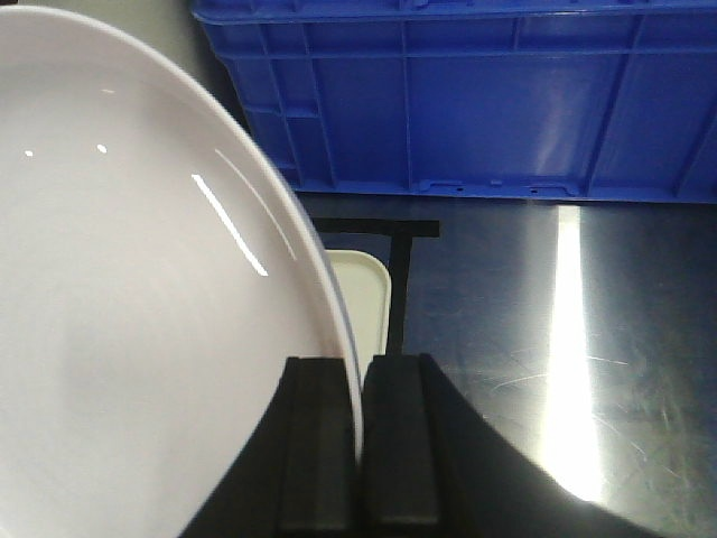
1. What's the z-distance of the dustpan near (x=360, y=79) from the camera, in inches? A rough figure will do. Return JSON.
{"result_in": null}
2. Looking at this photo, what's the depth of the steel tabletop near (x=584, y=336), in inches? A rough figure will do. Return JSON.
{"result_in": 15}
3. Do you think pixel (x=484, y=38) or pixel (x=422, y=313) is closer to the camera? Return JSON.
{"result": "pixel (x=484, y=38)"}
